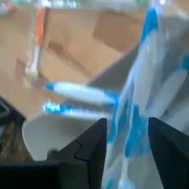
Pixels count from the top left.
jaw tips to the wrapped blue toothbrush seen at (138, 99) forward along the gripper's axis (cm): 3.2
